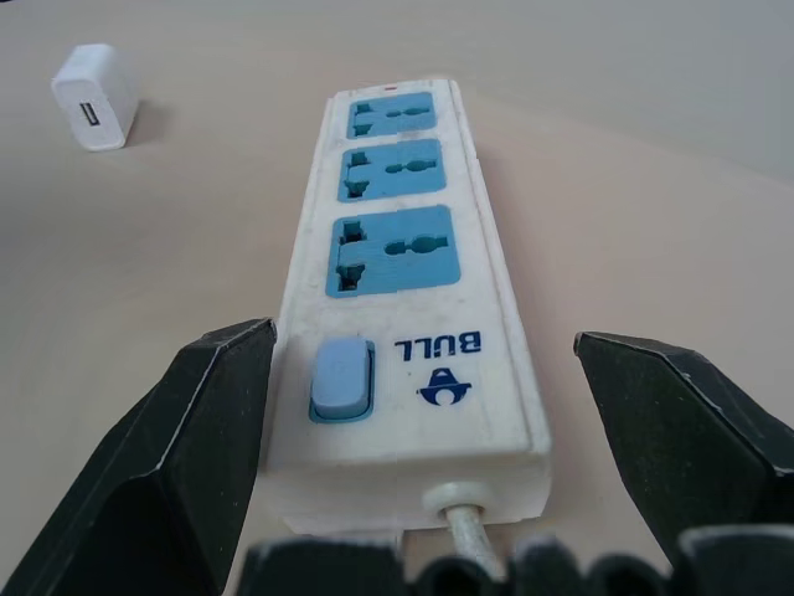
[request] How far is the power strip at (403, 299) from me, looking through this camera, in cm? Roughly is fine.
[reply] 12 cm
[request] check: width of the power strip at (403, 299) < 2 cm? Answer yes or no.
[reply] No
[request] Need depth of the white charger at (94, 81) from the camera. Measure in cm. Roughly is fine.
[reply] 22 cm
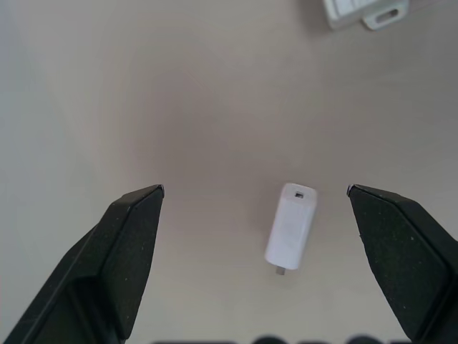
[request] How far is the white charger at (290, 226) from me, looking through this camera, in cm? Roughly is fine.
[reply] 17 cm
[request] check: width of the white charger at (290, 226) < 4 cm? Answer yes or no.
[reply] Yes
